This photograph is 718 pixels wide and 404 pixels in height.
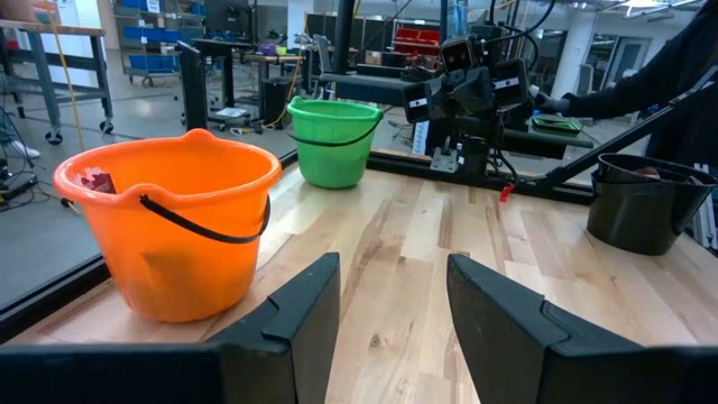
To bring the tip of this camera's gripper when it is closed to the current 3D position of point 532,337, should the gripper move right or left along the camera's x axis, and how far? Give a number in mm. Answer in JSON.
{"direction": "right", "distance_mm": 19}

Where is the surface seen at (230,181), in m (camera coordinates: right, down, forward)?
(-0.140, -0.026, 0.386)

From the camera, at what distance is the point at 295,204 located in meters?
0.576

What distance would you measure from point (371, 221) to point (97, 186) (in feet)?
1.116

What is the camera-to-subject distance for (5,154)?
2.739m

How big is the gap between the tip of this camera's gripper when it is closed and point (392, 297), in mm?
286

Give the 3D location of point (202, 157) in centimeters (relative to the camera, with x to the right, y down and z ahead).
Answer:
(-16.8, -5.1, 38.0)

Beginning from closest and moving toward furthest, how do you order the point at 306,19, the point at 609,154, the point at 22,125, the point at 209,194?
the point at 209,194, the point at 609,154, the point at 22,125, the point at 306,19

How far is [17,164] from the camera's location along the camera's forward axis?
269.9cm

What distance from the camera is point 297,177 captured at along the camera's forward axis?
0.690m

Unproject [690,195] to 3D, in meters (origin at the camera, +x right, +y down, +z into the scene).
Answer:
(0.438, -0.013, 0.480)

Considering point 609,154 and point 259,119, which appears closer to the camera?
point 609,154

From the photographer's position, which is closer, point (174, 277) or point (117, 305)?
point (174, 277)

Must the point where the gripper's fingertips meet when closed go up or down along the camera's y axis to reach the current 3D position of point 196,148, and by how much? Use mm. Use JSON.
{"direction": "up", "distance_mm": 79}

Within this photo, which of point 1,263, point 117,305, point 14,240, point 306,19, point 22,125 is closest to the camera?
point 117,305

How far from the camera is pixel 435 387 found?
11.22 inches

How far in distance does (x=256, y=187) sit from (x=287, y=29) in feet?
19.359

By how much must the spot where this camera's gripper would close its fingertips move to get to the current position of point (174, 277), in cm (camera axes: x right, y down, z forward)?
(-15.5, 3.6, 16.9)

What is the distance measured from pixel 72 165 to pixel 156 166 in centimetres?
7.9

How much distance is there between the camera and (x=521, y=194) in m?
0.719

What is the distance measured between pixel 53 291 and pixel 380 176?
543 millimetres

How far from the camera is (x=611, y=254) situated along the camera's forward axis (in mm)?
520

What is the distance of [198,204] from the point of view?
9.70 inches

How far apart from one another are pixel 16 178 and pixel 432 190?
3060 mm

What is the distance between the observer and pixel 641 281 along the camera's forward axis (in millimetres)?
459

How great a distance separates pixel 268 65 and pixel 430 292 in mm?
5553
